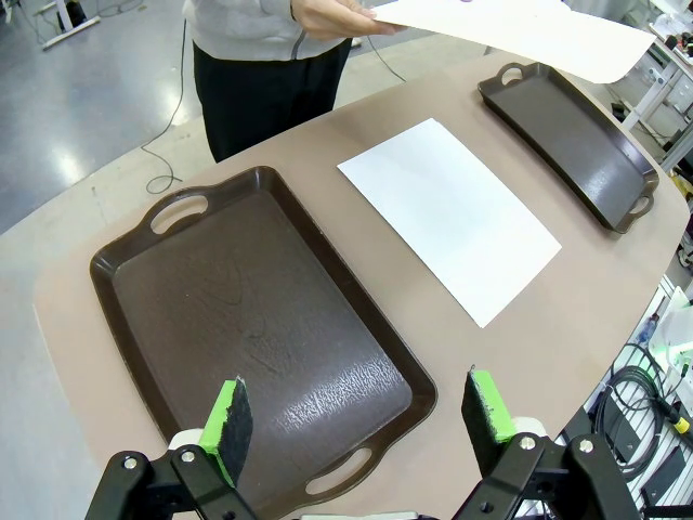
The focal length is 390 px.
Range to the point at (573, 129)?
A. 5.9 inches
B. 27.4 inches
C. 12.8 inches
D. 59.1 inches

B

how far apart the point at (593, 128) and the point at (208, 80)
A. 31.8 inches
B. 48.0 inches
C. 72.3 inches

A

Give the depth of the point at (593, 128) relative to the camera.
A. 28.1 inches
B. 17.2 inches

A

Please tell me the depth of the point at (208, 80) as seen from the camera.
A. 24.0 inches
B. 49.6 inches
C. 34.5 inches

A

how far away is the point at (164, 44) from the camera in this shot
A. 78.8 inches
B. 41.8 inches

A

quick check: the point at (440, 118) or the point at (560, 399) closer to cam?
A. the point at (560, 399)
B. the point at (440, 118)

A

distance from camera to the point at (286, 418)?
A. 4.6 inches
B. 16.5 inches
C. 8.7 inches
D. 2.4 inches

B

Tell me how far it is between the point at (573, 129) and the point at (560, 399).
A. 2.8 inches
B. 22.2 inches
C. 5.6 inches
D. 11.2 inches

B

